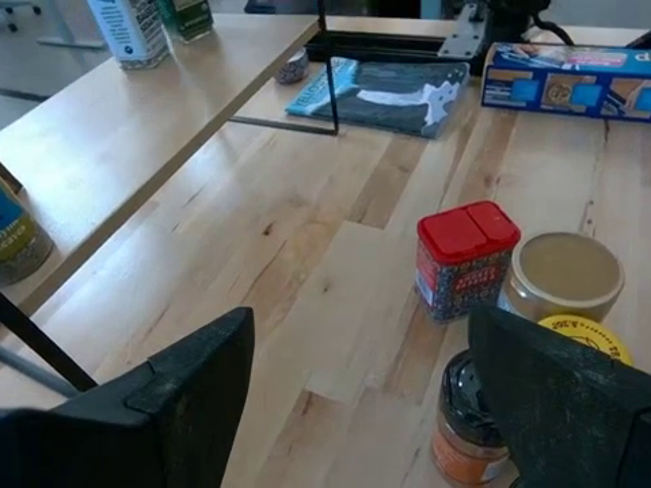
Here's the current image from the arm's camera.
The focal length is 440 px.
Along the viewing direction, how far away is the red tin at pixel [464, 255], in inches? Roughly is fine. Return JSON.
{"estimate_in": 12}
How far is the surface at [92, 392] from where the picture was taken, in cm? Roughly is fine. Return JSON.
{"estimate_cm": 7}
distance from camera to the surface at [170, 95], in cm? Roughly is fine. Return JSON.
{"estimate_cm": 38}
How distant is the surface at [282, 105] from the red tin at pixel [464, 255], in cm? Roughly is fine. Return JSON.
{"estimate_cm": 42}
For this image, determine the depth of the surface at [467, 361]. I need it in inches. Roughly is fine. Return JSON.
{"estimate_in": 9}
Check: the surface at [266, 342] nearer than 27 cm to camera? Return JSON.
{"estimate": false}
